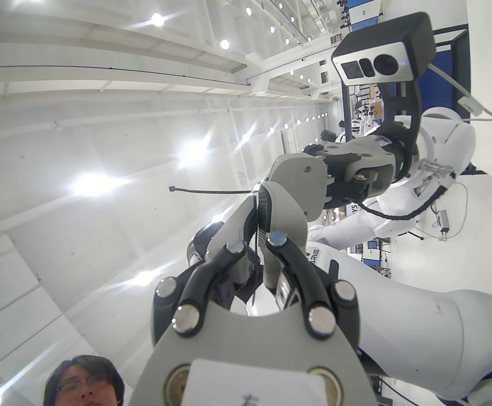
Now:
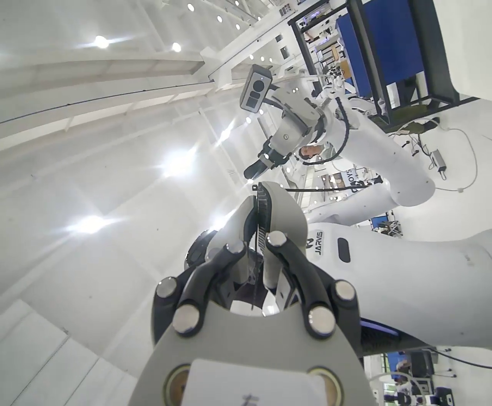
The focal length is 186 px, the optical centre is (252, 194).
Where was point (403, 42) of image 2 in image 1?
[438, 102]
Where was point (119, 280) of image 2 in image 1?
[105, 245]
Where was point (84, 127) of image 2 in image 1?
[118, 93]
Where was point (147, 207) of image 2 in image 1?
[152, 184]
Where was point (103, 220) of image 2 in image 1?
[108, 184]
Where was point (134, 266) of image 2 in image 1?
[123, 236]
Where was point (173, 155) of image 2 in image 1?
[192, 144]
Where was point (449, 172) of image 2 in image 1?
[450, 234]
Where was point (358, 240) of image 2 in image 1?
[348, 266]
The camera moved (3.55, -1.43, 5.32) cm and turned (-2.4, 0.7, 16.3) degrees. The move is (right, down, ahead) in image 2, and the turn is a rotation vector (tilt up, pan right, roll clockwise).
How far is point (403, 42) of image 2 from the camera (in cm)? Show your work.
Match in image 1: (438, 102)
Lens distortion: too large to triangulate
Depth ~ 116.0 cm
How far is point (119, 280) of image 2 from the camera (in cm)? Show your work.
Match in image 1: (105, 245)
Lens distortion: too large to triangulate
Depth ~ 324.2 cm
